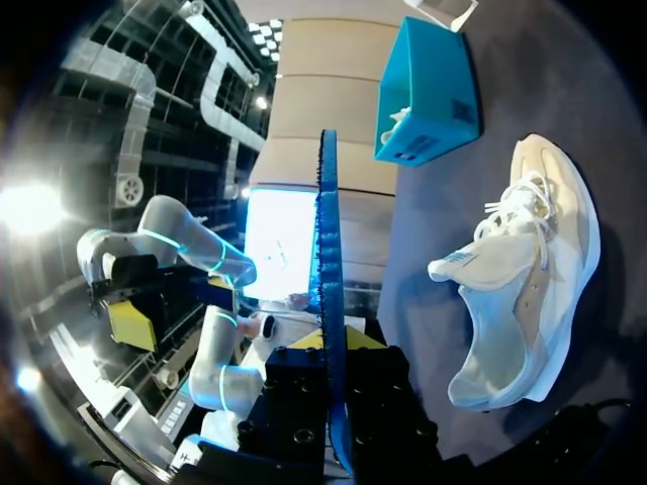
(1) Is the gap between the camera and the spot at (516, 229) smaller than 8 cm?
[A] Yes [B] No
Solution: B
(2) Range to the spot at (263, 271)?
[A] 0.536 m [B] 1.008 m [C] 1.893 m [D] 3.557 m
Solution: C
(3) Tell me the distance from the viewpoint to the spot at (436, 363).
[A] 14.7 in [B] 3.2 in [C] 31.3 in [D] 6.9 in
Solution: A
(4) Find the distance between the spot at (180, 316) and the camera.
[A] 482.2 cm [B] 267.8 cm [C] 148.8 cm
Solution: A
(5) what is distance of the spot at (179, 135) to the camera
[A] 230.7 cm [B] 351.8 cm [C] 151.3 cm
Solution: B
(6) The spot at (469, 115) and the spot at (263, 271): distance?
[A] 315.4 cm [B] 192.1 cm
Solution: B
